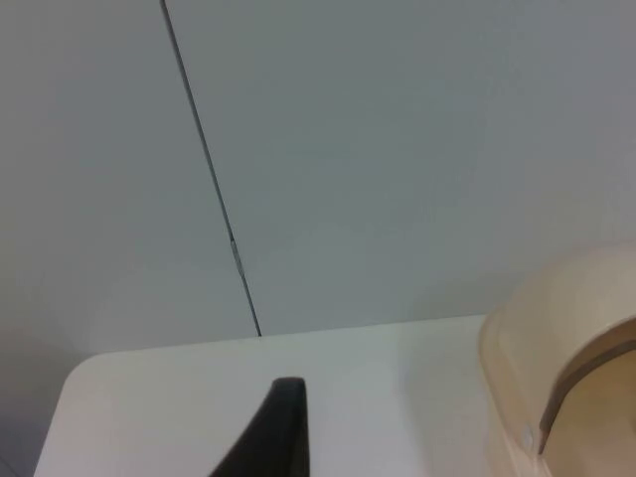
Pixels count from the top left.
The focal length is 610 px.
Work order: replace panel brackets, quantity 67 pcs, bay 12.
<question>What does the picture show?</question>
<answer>A pale surface meets plain grey panels with a dark seam between them, with a curved cream object at the right and a black shape at the bottom edge.</answer>
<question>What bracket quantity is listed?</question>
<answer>The work order lists 67 pcs.</answer>
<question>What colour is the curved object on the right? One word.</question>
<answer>Cream</answer>
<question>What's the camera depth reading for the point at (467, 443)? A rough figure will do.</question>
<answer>0.56 meters</answer>
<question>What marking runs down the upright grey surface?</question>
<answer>A thin dark line</answer>
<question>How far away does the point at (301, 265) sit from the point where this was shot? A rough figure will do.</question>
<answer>0.60 meters</answer>
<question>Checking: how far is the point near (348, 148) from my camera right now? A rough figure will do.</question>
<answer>0.50 meters</answer>
